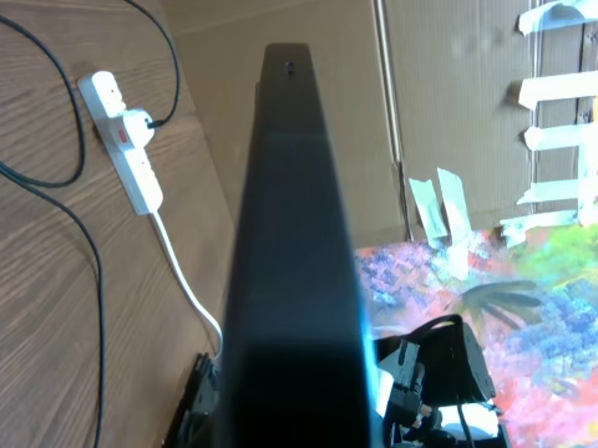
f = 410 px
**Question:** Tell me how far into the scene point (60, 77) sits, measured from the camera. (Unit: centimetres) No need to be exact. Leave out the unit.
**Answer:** 49

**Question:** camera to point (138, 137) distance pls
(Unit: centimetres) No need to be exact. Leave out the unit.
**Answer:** 55

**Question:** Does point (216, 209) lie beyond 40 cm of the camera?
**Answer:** yes

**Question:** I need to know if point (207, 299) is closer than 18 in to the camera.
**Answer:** no

